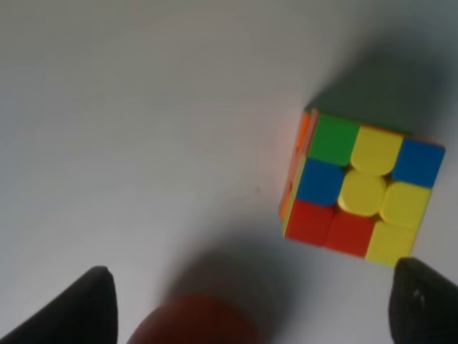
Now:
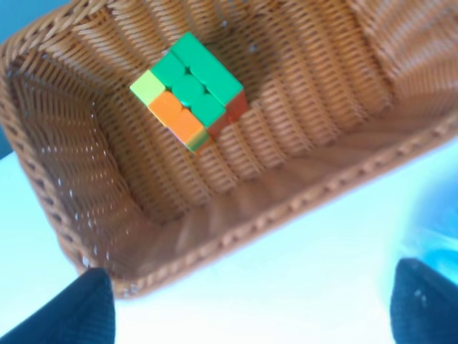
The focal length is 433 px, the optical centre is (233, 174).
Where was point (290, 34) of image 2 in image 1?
out of view
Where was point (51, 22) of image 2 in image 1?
out of view
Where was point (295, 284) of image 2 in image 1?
out of view
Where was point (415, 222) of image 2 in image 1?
out of view
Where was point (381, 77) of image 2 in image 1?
out of view
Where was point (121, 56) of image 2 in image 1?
out of view
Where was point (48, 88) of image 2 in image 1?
out of view
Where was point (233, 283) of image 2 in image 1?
out of view
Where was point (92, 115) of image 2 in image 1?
out of view
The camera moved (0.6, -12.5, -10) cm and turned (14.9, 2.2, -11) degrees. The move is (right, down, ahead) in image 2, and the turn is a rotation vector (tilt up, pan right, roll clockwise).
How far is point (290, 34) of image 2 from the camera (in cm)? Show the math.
Same point in image 1: out of view, so can't triangulate
Depth ≈ 35.6 cm
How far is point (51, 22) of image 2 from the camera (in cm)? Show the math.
Same point in image 1: out of view, so can't triangulate
Depth ≈ 28.3 cm
